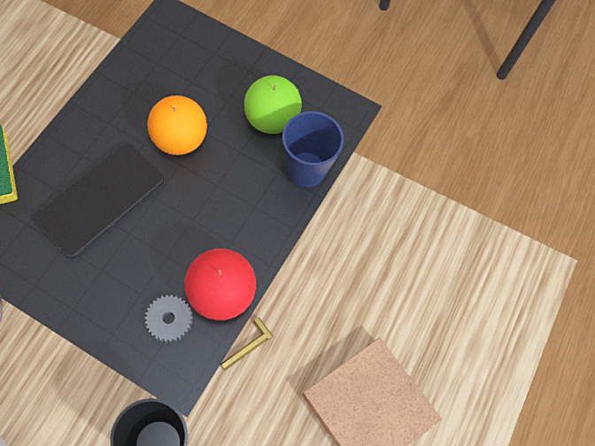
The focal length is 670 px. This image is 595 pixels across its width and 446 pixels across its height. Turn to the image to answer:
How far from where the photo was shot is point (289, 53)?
1827 mm

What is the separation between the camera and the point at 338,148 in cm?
81.4

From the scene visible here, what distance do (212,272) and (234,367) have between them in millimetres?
122

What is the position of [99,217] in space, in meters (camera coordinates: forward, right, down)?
(0.826, -0.247, -0.007)

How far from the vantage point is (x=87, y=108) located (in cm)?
89.2

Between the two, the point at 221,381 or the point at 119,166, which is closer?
the point at 221,381

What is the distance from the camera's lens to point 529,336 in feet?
2.707

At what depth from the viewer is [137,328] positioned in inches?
30.92

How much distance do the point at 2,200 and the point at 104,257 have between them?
0.489 feet

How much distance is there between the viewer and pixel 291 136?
84.1cm

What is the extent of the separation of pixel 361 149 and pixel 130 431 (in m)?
1.159

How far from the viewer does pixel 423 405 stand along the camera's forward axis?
75.9 cm

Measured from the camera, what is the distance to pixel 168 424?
0.744 metres

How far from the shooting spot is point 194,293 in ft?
2.442

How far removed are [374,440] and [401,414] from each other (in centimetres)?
4.3

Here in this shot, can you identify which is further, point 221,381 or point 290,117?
point 290,117

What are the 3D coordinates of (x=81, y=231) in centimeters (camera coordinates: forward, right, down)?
(81.6, -26.8, 1.0)

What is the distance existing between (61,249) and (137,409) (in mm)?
237

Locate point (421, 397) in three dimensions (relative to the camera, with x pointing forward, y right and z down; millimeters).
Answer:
(762, 139, 197)

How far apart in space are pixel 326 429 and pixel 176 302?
0.227m
